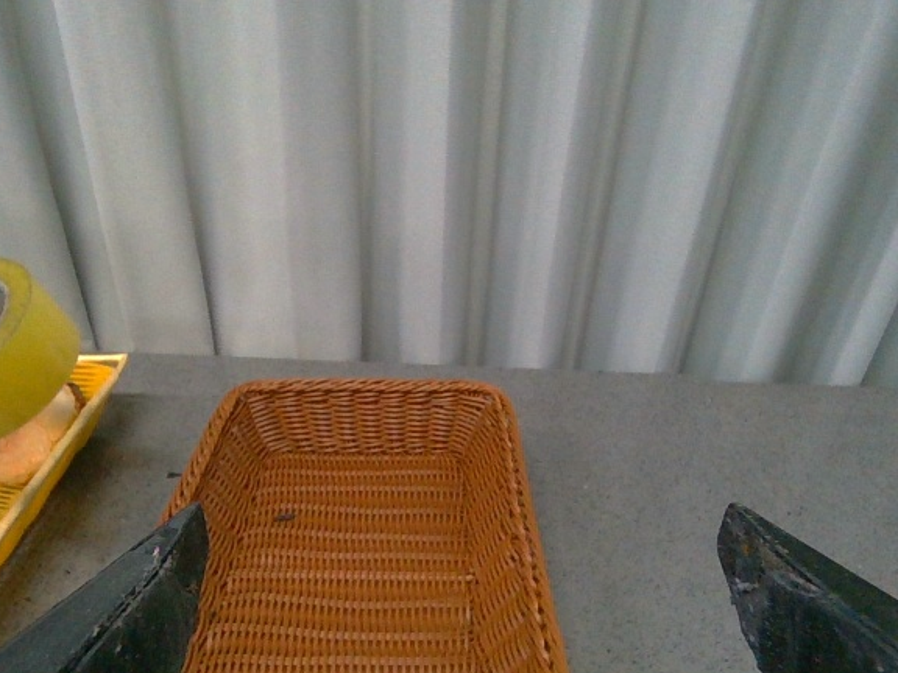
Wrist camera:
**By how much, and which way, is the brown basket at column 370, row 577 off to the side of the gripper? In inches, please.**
It's 1 in left.

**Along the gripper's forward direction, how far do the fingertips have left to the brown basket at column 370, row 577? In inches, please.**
Still 9 in.

